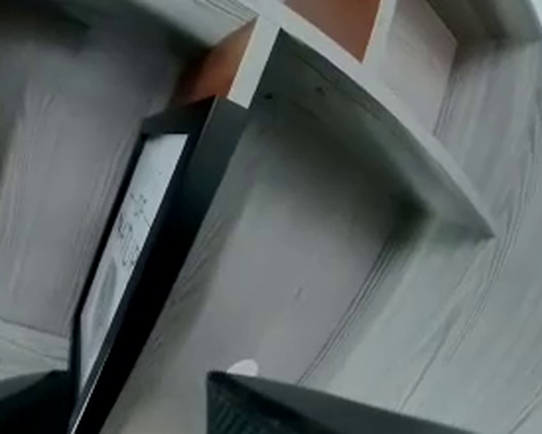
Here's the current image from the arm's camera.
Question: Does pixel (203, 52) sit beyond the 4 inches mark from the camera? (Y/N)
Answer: Y

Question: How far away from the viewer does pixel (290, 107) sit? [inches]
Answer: I'd say 9.9 inches.

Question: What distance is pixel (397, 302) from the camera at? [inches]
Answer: Maybe 15.4 inches.

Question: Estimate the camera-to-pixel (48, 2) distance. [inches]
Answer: Roughly 5.7 inches.

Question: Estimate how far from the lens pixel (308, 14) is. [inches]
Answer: Somewhere near 8.7 inches.

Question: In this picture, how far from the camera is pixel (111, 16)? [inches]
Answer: I'd say 6.2 inches.

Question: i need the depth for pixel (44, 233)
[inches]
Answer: Pixel (44, 233) sits about 8.1 inches away.

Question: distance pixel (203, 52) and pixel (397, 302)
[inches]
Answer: Straight line: 14.0 inches.

